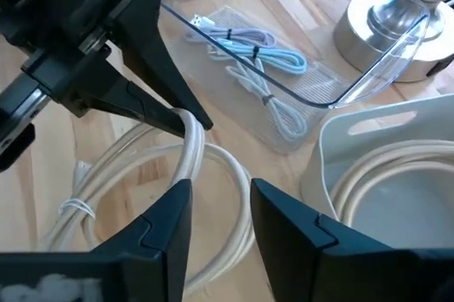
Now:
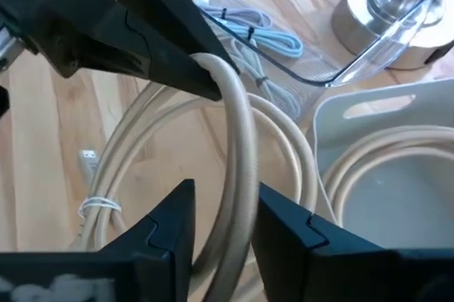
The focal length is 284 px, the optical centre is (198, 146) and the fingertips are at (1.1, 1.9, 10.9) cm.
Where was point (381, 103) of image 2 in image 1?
[385, 119]
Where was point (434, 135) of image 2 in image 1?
[437, 150]
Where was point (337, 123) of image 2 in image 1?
[343, 139]
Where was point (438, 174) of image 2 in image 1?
[443, 188]
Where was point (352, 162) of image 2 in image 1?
[359, 177]
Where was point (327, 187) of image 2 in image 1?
[335, 201]
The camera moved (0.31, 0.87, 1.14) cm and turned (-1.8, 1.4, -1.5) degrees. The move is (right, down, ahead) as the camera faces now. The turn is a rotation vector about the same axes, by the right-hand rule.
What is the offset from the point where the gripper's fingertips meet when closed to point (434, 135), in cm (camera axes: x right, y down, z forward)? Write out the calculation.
Same point in image 1: (437, 150)
Lens distortion: small
Corrected for the turn = (437, 150) rotated by (1.8, -1.4, 1.5) degrees = (425, 147)
Shift in y = 147 - 135 = 12 px
Pixels from centre = 147 - 146 = 1 px
Depth = (focal length * move down - pixels from centre * move ahead) / shift = (284 * 0.87 - 1 * 1.14) / 12 = (247.08 - 1.14) / 12 = 245.94 / 12 = 20.5 cm
Right of the camera: about 17.3 cm
Down from the camera: about -0.8 cm
Offset = (right, down, depth) - fingertips = (17.3, -0.8, 20.5) - (1.1, 1.9, 10.9) = (16.2, -2.7, 9.6) cm
If I closed now, would that point be between the fingertips? no
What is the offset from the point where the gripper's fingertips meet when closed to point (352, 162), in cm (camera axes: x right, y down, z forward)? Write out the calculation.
Same point in image 1: (359, 177)
Lens distortion: small
Corrected for the turn = (359, 177) rotated by (1.8, -1.4, 1.5) degrees = (349, 172)
Shift in y = 172 - 162 = 10 px
Pixels from centre = 172 - 146 = 26 px
Depth = (focal length * move down - pixels from centre * move ahead) / shift = (284 * 0.87 - 26 * 1.14) / 10 = (247.08 - 29.64) / 10 = 217.44 / 10 = 21.7 cm
Right of the camera = (x - centre x) * depth / focal length = (352 - 198) * 21.7 / 284 = 11.8 cm
Down from the camera = (y - centre y) * depth / focal length = (162 - 146) * 21.7 / 284 = 1.2 cm
Offset = (right, down, depth) - fingertips = (11.8, 1.2, 21.7) - (1.1, 1.9, 10.9) = (10.7, -0.7, 10.8) cm
If I closed now, would that point be between the fingertips? no
